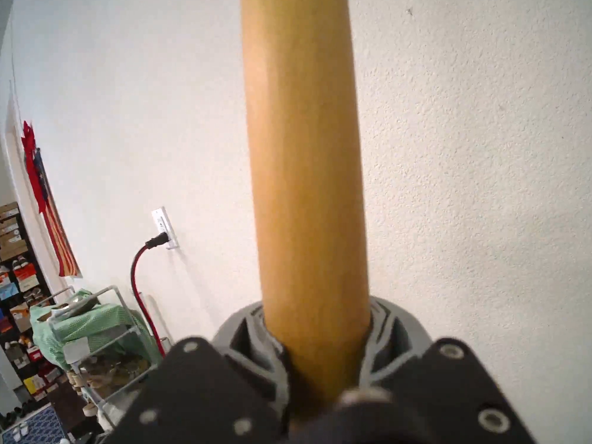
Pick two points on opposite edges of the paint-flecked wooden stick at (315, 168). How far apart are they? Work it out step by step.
Actual span ≈ 3.2 cm
Edges: (251, 173), (360, 165)
Span in pixels = sqrt((360 - 251)^2 + (173 - 165)^2) = 109 px
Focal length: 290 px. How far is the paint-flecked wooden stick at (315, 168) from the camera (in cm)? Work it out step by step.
Distance from the camera = focal length * actual span / span in pixels = 290 * 3.2 / 109 = 8.5 cm
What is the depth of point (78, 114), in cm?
86.5
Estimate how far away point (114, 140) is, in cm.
76.7
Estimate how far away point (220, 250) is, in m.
0.65
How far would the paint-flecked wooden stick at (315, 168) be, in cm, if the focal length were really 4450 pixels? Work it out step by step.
Distance from the camera = focal length * actual span / span in pixels = 4450 * 3.2 / 109 = 130.6 cm
